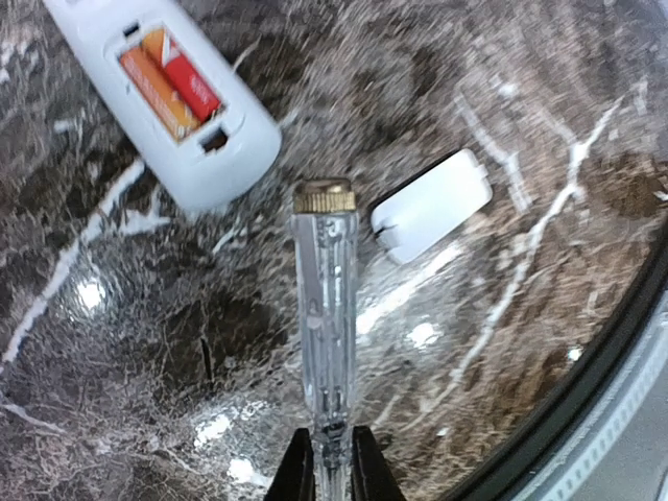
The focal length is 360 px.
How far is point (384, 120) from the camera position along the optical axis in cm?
14.7

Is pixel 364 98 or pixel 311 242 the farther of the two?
pixel 364 98

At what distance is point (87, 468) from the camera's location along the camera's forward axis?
117 mm

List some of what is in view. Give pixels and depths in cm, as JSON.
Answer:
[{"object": "open-backed white remote", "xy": [228, 157], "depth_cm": 11.3}]

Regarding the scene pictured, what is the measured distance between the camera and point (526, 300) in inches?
6.69

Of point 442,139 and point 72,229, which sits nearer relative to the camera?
point 72,229

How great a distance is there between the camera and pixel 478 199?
0.512 ft

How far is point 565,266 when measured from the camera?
0.178 metres

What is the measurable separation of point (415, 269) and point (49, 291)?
0.155 metres

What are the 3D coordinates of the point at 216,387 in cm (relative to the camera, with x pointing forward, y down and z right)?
(13.2, 5.4, -4.3)

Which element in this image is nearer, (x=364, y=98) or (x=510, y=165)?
(x=364, y=98)

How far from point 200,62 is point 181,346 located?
0.106 m

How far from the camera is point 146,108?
0.105 m

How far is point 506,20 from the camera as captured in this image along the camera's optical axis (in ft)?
0.545

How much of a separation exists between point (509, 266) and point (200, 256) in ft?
0.478

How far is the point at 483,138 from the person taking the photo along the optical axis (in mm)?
160

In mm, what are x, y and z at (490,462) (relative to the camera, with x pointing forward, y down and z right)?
(170, 123, 97)

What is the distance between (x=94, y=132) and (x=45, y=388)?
11.0 cm
